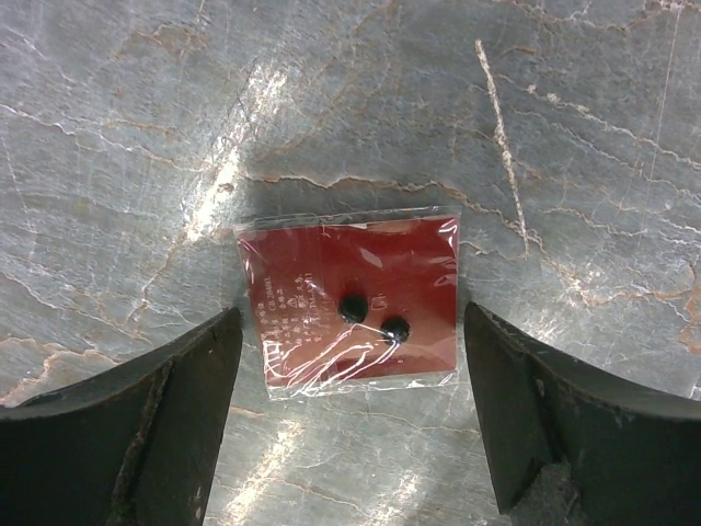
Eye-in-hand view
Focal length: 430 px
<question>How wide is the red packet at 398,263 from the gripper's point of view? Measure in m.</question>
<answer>Probably around 0.071 meters.</answer>
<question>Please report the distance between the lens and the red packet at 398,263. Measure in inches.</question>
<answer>It's roughly 5.6 inches from the lens.</answer>
